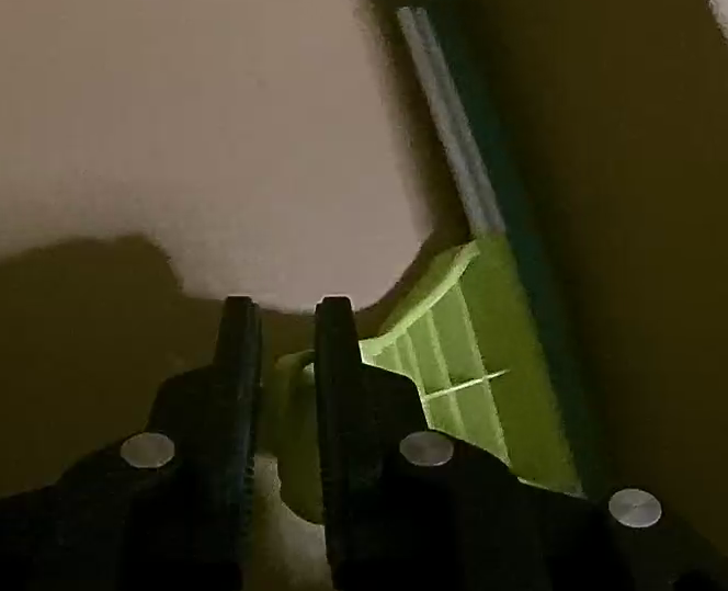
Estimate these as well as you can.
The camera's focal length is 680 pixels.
Which one is more distant from the lens: point [63, 577] or point [250, 46]? Answer: Point [250, 46]
What depth does the camera see point [216, 373] at? Answer: 10.1 cm
how far away is point [250, 46] from point [63, 577] Answer: 15.8 cm
Is point [639, 337] in excess of 8.1 cm from the lens? Reply YES or NO. Answer: YES
From the camera, how far is point [593, 298]? Answer: 19.1 cm
Depth to point [638, 298], please. Answer: 17.7 cm
Estimate how far from the lens point [401, 446] is. Answer: 8.5 cm
From point [593, 298], how far is point [639, 337]? Answer: 2.0 cm
